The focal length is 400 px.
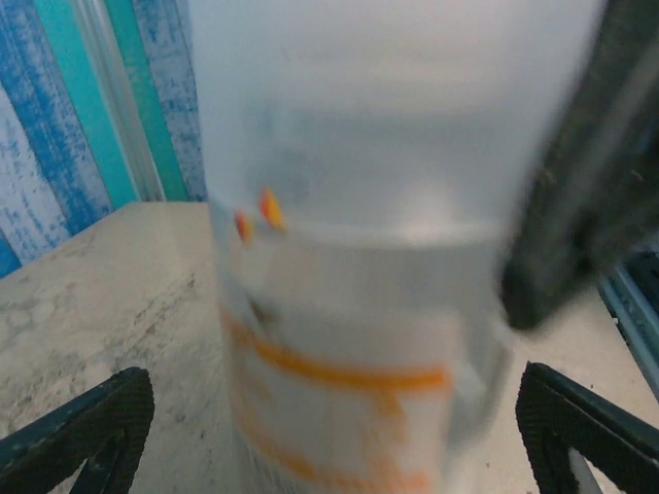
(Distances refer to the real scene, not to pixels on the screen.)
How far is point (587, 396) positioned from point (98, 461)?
0.097m

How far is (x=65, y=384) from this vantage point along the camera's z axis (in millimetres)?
343

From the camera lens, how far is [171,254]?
54.0 cm

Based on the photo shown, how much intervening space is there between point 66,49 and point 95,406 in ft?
2.444

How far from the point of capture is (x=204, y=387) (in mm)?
325

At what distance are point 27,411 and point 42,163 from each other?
0.417m

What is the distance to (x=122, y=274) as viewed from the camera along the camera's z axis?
504 millimetres

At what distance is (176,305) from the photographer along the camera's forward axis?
17.02 inches

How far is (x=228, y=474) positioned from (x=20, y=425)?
0.182 meters

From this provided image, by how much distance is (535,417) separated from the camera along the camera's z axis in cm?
8.6

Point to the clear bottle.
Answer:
(340, 402)

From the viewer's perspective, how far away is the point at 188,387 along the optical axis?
0.327 metres

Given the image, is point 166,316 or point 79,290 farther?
point 79,290

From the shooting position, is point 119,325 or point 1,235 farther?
point 1,235

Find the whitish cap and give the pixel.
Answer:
[390,108]

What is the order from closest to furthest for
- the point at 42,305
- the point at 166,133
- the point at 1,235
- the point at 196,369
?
the point at 196,369, the point at 42,305, the point at 1,235, the point at 166,133

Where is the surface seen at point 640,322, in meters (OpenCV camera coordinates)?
(0.275, 0.067, 0.353)

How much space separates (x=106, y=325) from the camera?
41.2 centimetres

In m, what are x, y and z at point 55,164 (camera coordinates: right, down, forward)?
(-0.425, -0.128, 0.611)
